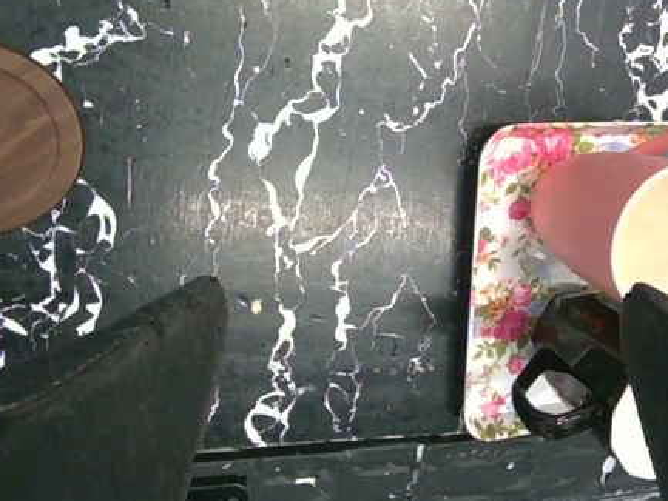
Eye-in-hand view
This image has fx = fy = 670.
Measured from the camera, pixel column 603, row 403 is 34 cm away.
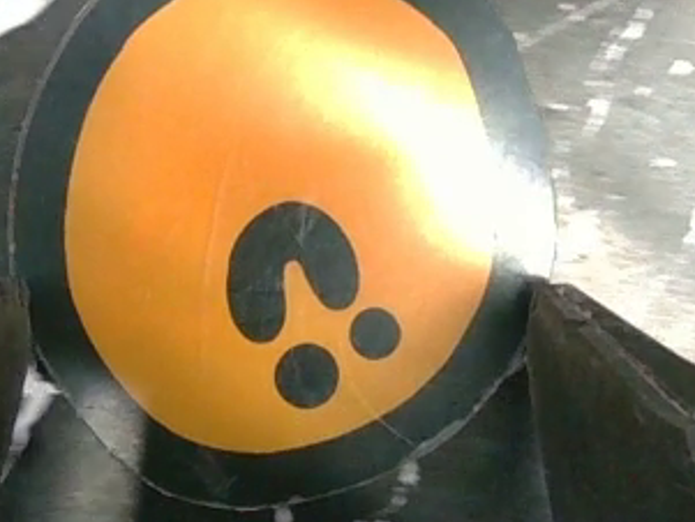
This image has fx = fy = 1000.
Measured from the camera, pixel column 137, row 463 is 15 cm away.
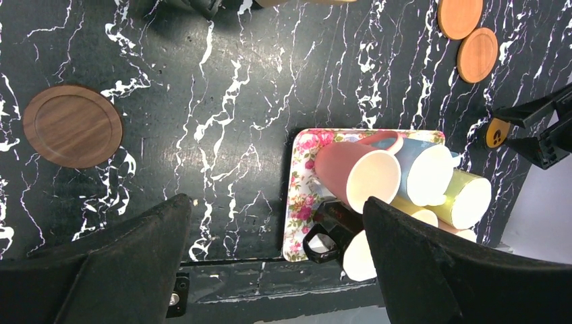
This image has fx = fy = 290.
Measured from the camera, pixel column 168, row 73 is 33 cm away.
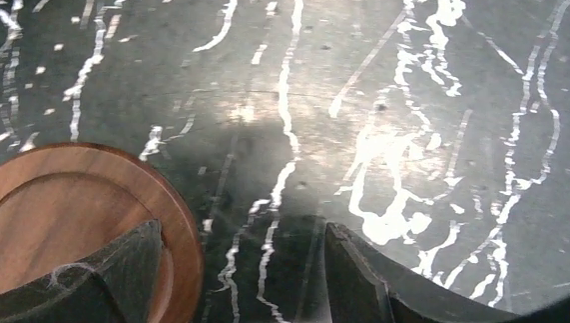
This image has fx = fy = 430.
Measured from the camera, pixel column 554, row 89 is 17 cm away.
